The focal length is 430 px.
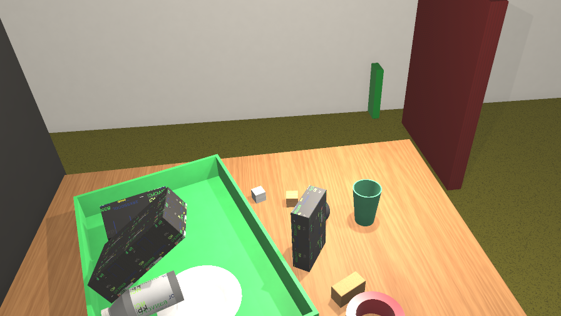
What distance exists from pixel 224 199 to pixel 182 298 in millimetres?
370

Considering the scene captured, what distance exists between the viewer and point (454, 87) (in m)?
2.400

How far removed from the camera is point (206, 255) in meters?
1.038

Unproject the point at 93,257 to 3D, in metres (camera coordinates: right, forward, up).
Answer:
(-0.457, 1.050, -0.243)

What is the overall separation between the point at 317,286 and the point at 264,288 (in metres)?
0.118

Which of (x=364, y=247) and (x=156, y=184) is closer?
(x=364, y=247)

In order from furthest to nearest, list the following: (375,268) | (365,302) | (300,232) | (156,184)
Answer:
1. (156,184)
2. (375,268)
3. (300,232)
4. (365,302)

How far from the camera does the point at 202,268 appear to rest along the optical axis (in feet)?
3.231

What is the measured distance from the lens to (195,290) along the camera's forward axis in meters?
0.951

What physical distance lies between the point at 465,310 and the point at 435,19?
82.00 inches

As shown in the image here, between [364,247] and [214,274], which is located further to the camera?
[364,247]

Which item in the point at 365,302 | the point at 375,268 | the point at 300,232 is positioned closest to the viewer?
the point at 365,302

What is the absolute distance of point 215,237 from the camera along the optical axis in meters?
1.084

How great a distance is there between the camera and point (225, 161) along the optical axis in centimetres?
135.7

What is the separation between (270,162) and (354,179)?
265 mm

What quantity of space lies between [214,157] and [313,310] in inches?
22.91

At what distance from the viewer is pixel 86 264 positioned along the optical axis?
0.942 metres

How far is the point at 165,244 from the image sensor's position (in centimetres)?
84.6

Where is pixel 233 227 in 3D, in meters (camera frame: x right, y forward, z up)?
(-0.121, 1.112, -0.179)

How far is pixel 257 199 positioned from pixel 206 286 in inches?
11.76

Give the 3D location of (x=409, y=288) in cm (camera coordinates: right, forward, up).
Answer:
(28.1, 93.8, -28.4)

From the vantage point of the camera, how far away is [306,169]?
4.275 ft

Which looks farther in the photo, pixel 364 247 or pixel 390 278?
pixel 364 247
